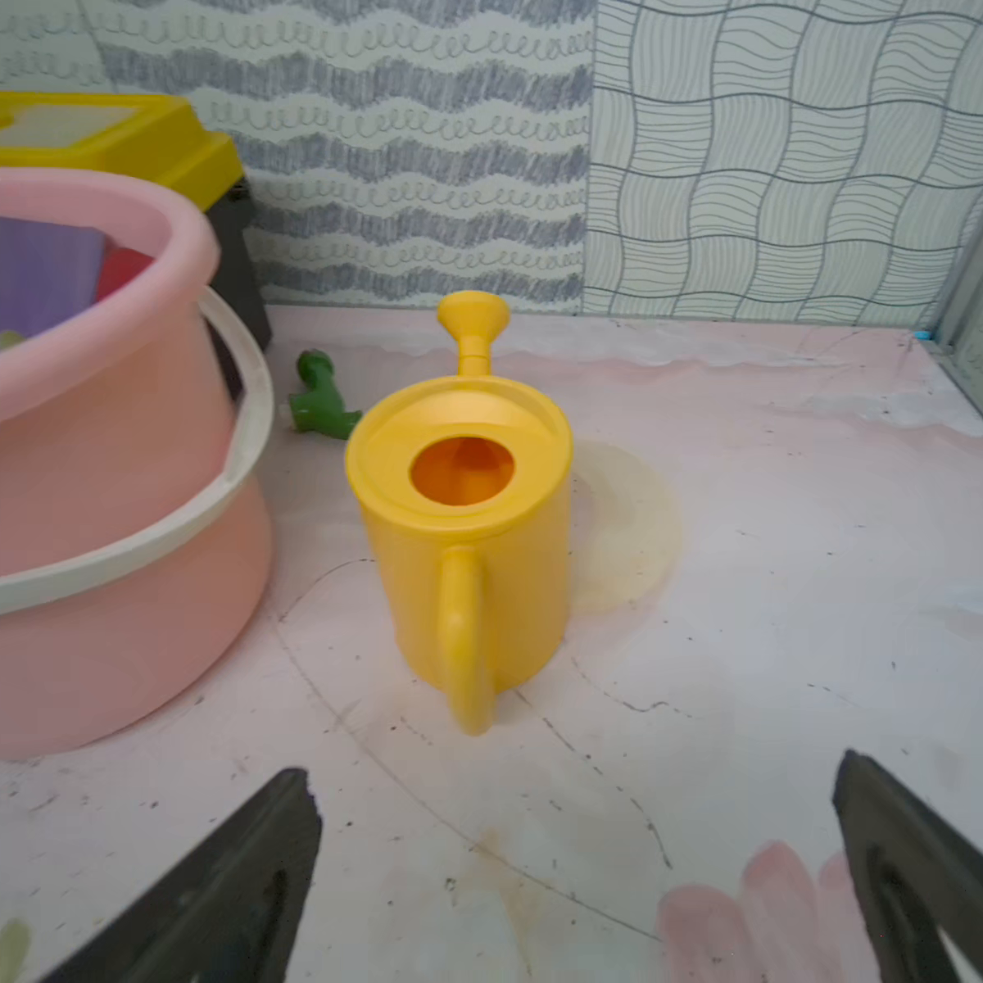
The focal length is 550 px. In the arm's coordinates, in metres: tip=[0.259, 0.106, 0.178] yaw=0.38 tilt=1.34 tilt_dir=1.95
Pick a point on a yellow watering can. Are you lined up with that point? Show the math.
Yellow watering can: pixel (459, 448)
Where the gripper would land if it went straight down: below the image
Offset right in the image ~ -0.048 m
Offset up in the image ~ 0.149 m
Image right, in the arm's axes = (cos(yaw), sin(yaw)) = (cos(0.38), sin(0.38)) = (0.929, 0.371)
Image up, in the arm's axes = (-sin(yaw), cos(yaw)) = (-0.371, 0.929)
Move = offset right * image right + offset up * image up = -0.048 * (0.929, 0.371) + 0.149 * (-0.371, 0.929) = (-0.100, 0.121) m
New position = tip + move = (0.259, 0.106) + (-0.100, 0.121) = (0.159, 0.227) m
Distance to move = sqrt((-0.100)**2 + 0.121**2) = 0.157 m
Lined up (within 0.02 m)? 0.157 >= 0.02, so no
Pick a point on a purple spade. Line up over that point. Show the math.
Purple spade: pixel (12, 271)
Where the gripper would land if it went straight down: below the image
Offset right in the image ~ -0.262 m
Offset up in the image ~ 0.210 m
Image right, in the arm's axes = (cos(yaw), sin(yaw)) = (cos(0.38), sin(0.38)) = (0.929, 0.371)
Image up, in the arm's axes = (-sin(yaw), cos(yaw)) = (-0.371, 0.929)
Move = offset right * image right + offset up * image up = -0.262 * (0.929, 0.371) + 0.210 * (-0.371, 0.929) = (-0.321, 0.098) m
New position = tip + move = (0.259, 0.106) + (-0.321, 0.098) = (-0.062, 0.204) m
Distance to move = sqrt((-0.321)**2 + 0.098**2) = 0.336 m
Lined up to begin with (within 0.02 m)? 0.336 >= 0.02, so no
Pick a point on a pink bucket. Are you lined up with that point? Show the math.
Pink bucket: pixel (33, 527)
Where the gripper would land if it went straight down: below the image
Offset right in the image ~ -0.171 m
Offset up in the image ~ 0.082 m
Image right, in the arm's axes = (cos(yaw), sin(yaw)) = (cos(0.38), sin(0.38)) = (0.929, 0.371)
Image up, in the arm's axes = (-sin(yaw), cos(yaw)) = (-0.371, 0.929)
Move = offset right * image right + offset up * image up = -0.171 * (0.929, 0.371) + 0.082 * (-0.371, 0.929) = (-0.189, 0.013) m
New position = tip + move = (0.259, 0.106) + (-0.189, 0.013) = (0.070, 0.119) m
Distance to move = sqrt((-0.189)**2 + 0.013**2) = 0.189 m
Lined up (within 0.02 m)? 0.189 >= 0.02, so no
